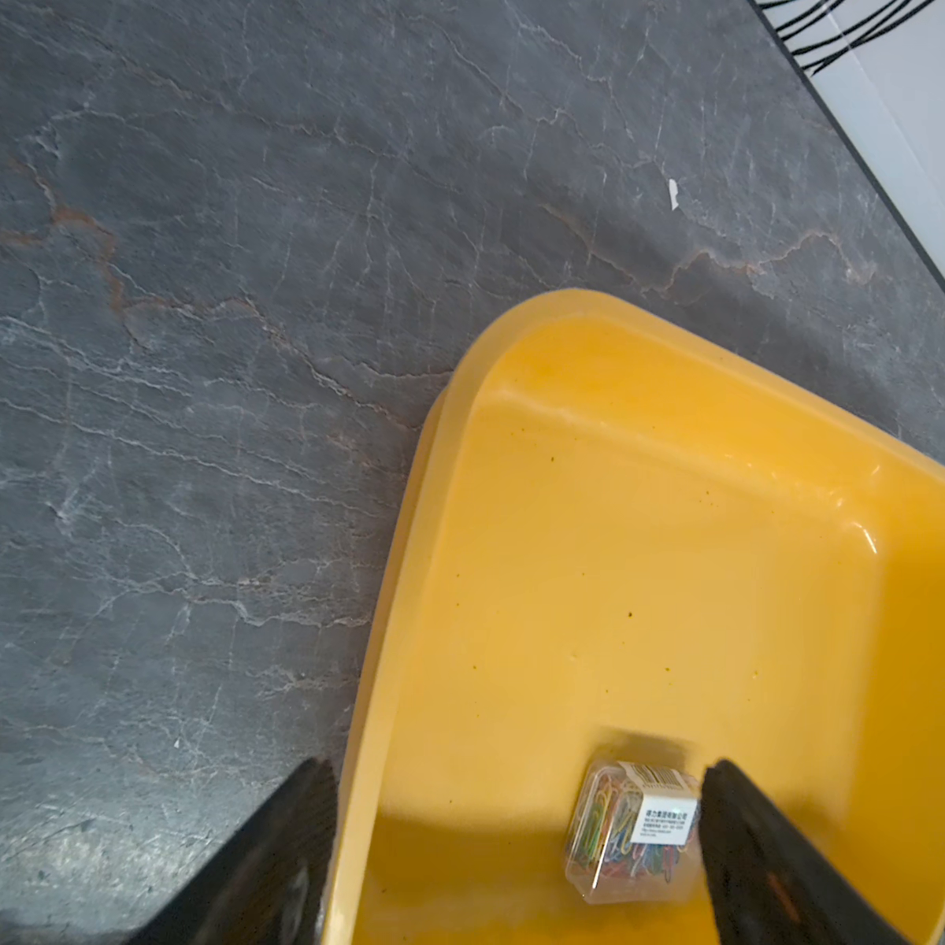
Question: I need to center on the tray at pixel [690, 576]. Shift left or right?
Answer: Going by the photo, right.

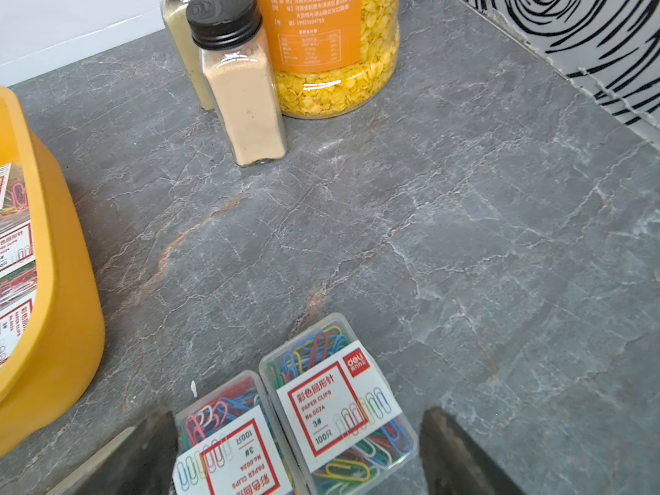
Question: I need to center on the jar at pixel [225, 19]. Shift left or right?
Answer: Going by the photo, left.

